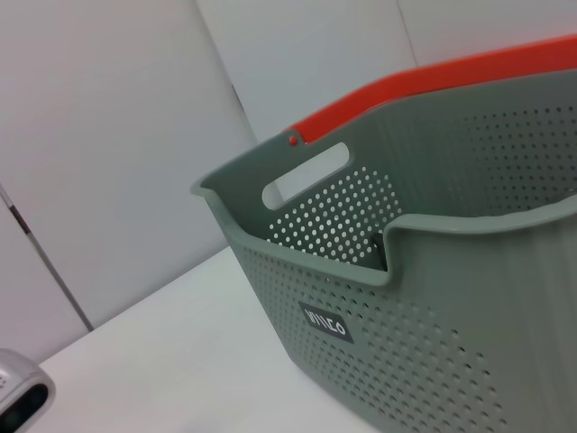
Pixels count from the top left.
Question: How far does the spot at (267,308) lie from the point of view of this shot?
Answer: 47.7 centimetres

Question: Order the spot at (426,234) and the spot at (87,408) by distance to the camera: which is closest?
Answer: the spot at (426,234)

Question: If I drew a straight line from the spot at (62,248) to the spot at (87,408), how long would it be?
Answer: 27.3 centimetres

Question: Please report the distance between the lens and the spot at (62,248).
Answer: 80.4 centimetres

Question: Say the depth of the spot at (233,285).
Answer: 75.4 centimetres

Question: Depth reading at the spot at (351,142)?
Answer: 56.6 centimetres

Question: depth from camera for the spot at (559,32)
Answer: 42.6 centimetres

